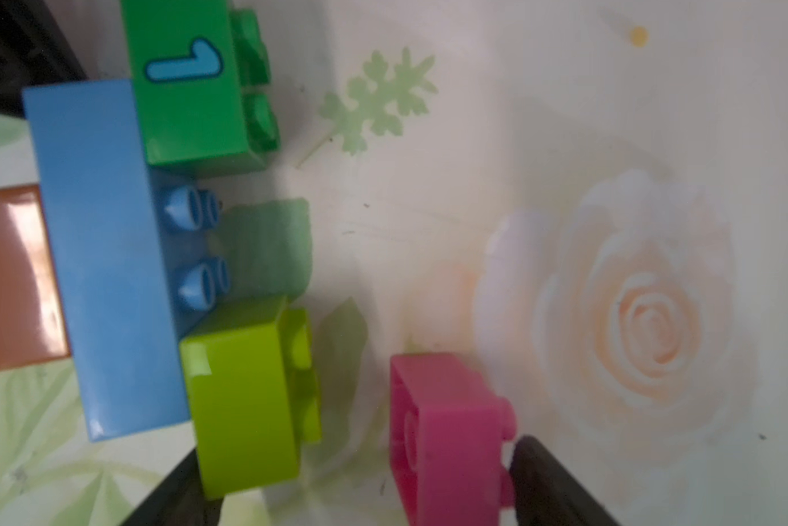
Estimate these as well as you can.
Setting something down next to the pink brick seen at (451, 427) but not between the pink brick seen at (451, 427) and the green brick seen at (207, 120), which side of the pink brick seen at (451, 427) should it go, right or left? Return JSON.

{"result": "right"}

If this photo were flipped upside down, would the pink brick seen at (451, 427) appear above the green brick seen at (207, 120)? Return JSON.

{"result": "yes"}

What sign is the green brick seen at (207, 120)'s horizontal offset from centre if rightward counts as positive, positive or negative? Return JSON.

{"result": "negative"}

